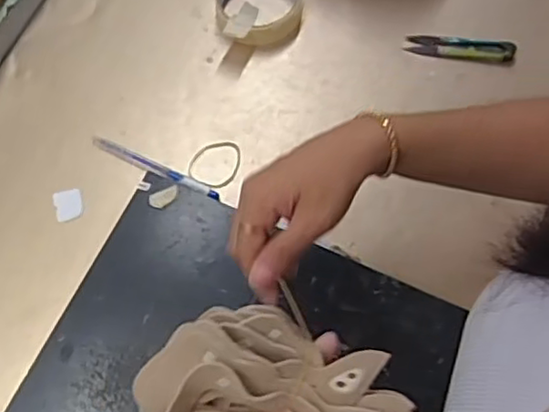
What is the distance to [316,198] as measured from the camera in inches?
16.72

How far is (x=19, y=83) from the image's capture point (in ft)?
2.11

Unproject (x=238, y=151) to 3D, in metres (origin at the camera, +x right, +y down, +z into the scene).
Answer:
(-0.033, -0.050, 0.606)

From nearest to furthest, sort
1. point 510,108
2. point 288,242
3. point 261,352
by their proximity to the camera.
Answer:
1. point 261,352
2. point 288,242
3. point 510,108

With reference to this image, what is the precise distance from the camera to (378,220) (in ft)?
1.92

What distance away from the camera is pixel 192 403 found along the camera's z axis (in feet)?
1.09

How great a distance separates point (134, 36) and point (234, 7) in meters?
0.10

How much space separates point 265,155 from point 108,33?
21.1cm

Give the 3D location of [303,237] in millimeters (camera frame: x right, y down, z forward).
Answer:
(18, 21, 424)

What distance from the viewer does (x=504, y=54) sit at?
633 mm

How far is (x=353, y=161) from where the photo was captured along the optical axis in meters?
0.43

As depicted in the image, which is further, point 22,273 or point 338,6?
point 338,6

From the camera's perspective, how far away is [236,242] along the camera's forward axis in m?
0.43

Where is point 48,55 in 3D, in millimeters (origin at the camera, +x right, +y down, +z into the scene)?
(-227, -152, 650)

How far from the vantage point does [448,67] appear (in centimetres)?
63.9

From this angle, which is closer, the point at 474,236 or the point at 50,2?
the point at 474,236

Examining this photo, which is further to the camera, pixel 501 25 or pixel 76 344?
pixel 501 25

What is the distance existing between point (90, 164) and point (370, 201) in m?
0.26

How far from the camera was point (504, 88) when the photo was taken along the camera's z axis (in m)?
0.64

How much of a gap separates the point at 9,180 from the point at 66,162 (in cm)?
5.7

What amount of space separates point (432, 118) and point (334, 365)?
20.0 centimetres

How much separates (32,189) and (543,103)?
17.08 inches

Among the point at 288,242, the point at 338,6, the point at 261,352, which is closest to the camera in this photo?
the point at 261,352
